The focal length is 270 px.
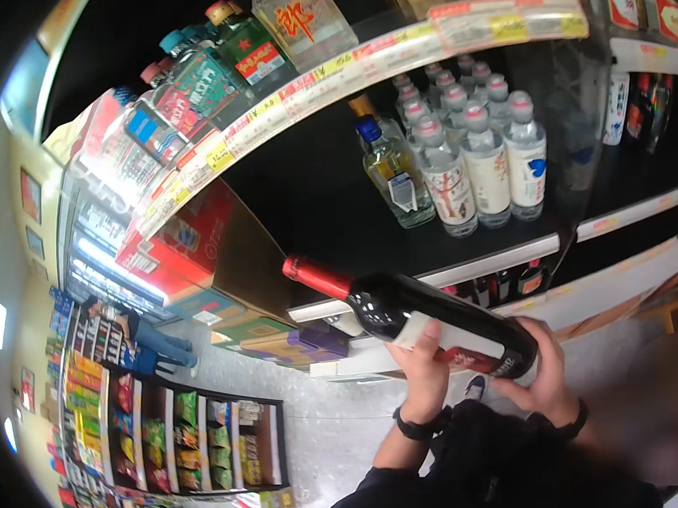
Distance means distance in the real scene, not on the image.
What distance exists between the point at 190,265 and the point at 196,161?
24.1cm

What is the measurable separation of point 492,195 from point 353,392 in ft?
5.24

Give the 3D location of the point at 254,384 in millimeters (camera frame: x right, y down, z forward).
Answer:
(-767, 1126, 2036)

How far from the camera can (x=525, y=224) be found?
40.1cm

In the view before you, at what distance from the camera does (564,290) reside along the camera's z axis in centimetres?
50.6

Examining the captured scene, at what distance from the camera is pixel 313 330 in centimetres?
66.1

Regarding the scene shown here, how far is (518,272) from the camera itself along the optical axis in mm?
483

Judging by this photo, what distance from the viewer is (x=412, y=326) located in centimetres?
23.0

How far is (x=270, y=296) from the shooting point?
22.16 inches

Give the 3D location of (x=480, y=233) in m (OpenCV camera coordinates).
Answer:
(0.258, -0.039, 0.437)

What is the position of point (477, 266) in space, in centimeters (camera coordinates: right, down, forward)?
(22.0, 2.0, 38.2)

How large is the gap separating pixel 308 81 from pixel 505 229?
1.374 ft

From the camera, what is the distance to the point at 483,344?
22.4 cm

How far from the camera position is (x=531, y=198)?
32.2 cm

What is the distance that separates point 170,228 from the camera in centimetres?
37.7

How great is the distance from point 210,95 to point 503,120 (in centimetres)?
38.3

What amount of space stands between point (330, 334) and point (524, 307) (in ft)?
1.77

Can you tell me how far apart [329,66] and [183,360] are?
3572mm
